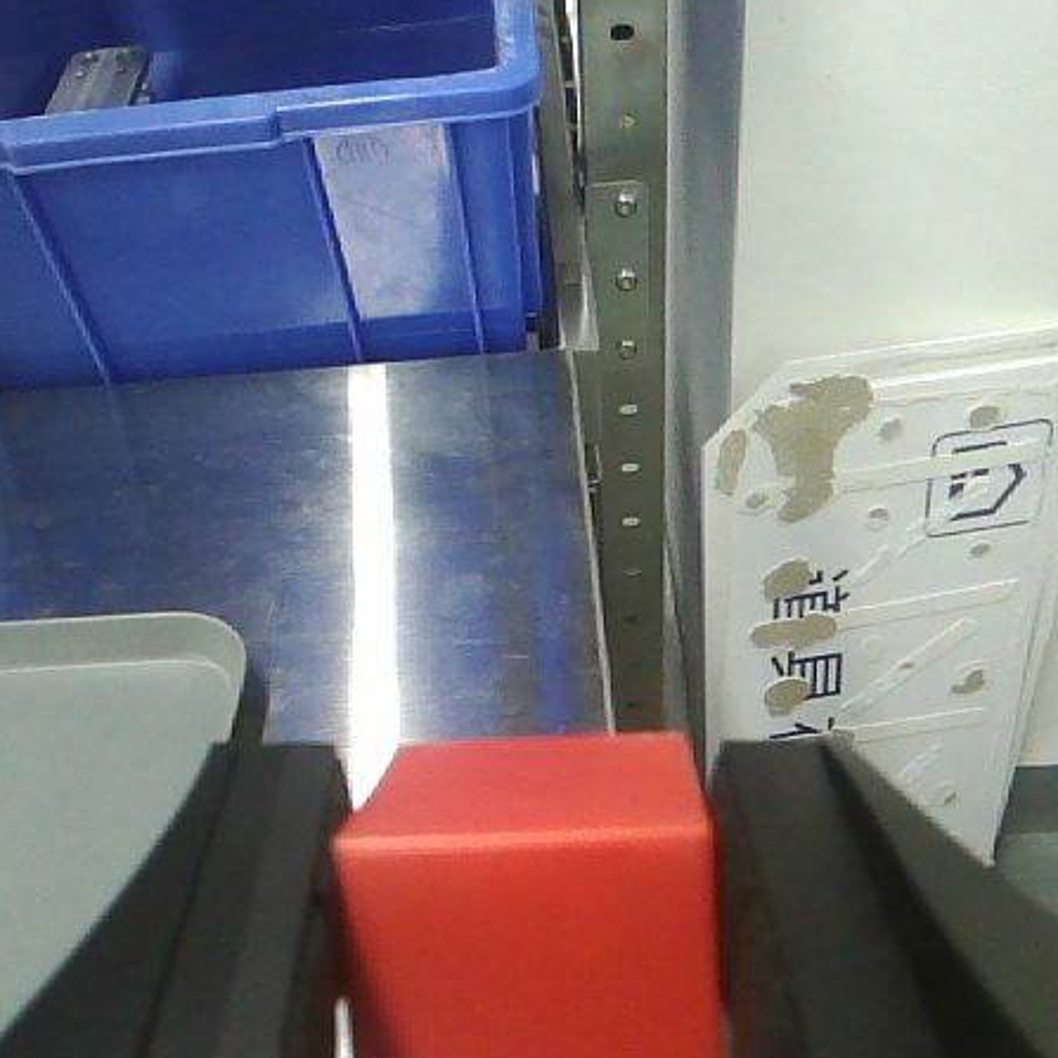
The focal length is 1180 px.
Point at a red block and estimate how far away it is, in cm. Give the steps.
Location: (531, 876)
Endpoints: (347, 936), (716, 920)
Apparent size = √((716 − 347)² + (936 − 920)²) = 369 px
Physical size ≈ 3.1 cm
Depth = focal length × physical size ÷ apparent size = 1180 × 3.1 ÷ 369 = 9.9 cm
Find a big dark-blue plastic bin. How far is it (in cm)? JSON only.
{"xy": [320, 195], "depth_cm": 53.5}
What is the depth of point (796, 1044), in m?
0.075
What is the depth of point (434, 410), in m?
0.546
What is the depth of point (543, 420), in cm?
53.5
